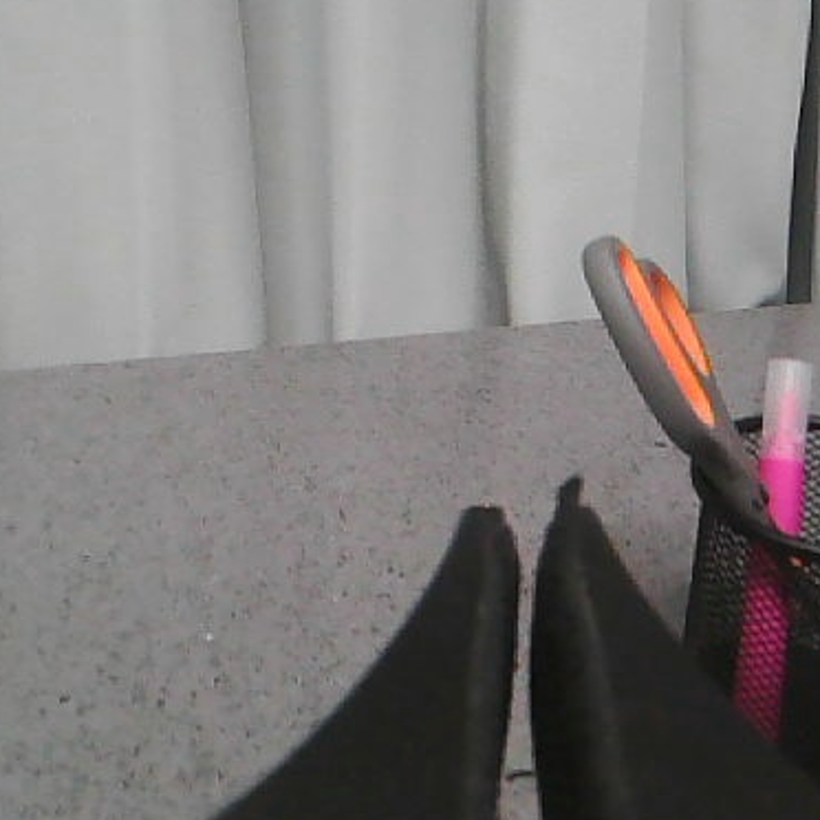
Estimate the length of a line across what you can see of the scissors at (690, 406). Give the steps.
True span ≈ 9.4 cm
Opposite edges: (606, 237), (748, 521)
Span in the image = sqrt((748 - 606)^2 + (521 - 237)^2) = 318 px
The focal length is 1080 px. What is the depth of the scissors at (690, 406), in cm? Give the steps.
Depth = focal length * true span / span in the image = 1080 * 9.4 / 318 = 31.9 cm
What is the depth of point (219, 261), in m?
0.594
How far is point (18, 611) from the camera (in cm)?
40.0
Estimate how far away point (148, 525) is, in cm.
45.6
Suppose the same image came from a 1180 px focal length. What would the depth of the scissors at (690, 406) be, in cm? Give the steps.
Depth = focal length * true span / span in the image = 1180 * 9.4 / 318 = 34.9 cm
